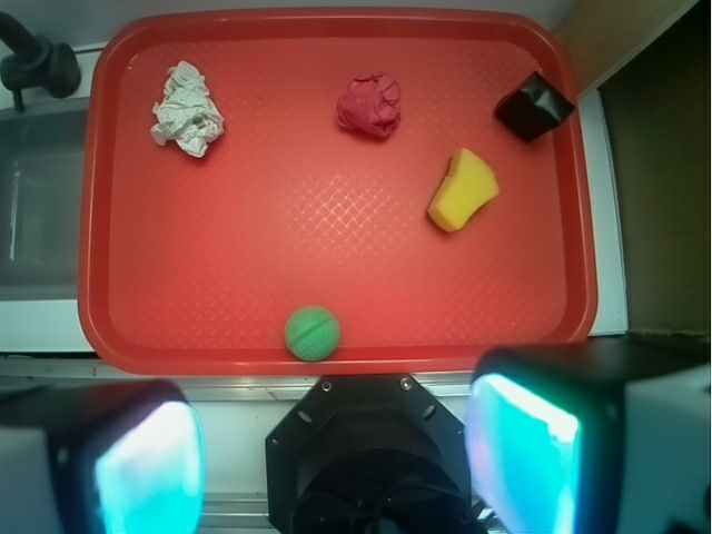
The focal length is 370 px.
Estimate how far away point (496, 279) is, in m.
0.29
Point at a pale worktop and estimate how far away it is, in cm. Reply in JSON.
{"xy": [244, 405], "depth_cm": 28.2}
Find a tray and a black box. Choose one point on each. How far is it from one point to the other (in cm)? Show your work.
Tray: pixel (106, 224), depth ≈ 28.9 cm
Black box: pixel (533, 108), depth ≈ 26.5 cm
Offset in the image plane ≈ 34.4 cm
Depth offset = 28.9 − 26.5 = 2.4 cm
Distance = √(offset in the image plane² + depth offset²) = √(34.4² + 2.4²) = 34.5 cm
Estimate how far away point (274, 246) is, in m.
0.29
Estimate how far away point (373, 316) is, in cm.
28.9
